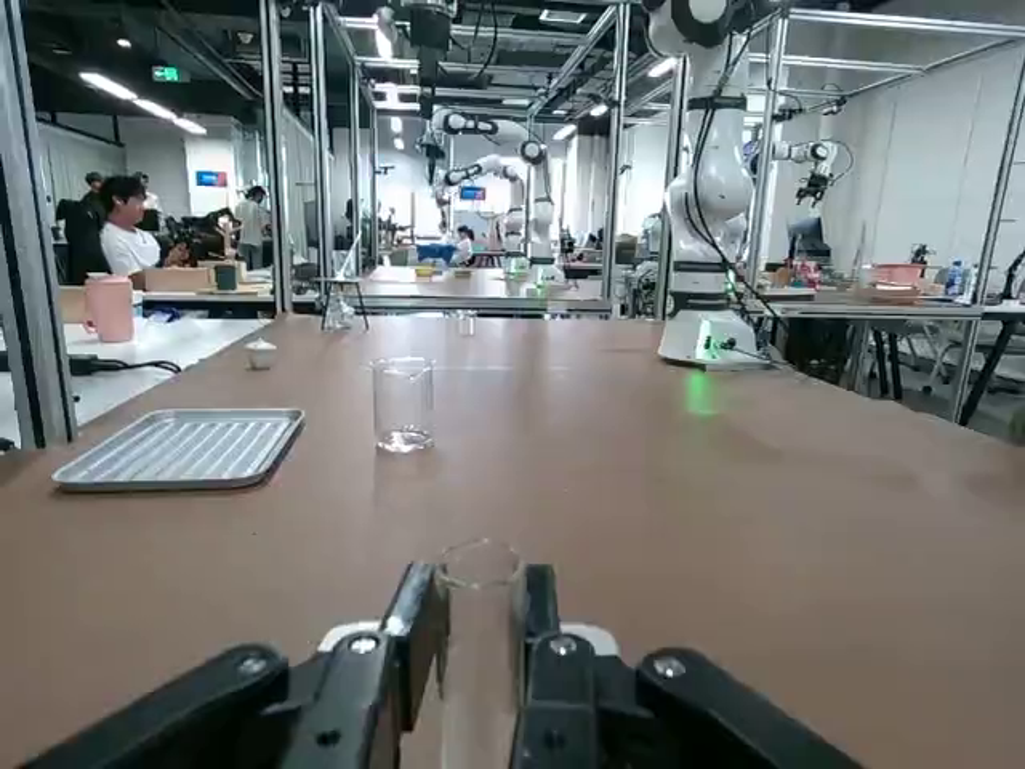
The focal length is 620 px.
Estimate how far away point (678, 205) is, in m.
1.234
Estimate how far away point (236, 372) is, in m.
1.099
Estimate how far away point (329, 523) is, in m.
0.536
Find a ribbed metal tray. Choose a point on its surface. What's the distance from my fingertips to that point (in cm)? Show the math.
Where the fingertips would meet: pixel (482, 595), depth ~ 15.6 cm
Ribbed metal tray: pixel (176, 449), depth ~ 69.5 cm
Ahead = object depth - fingertip depth = 69.5 - 15.6 = 53.9 cm
Right of the fingertips ~ -37.2 cm
Down from the fingertips ~ 1.2 cm
Total distance = sqrt(ahead**2 + right**2 + down**2) = sqrt(53.9**2 + (-37.2)**2 + 1.2**2) = 65.5 cm
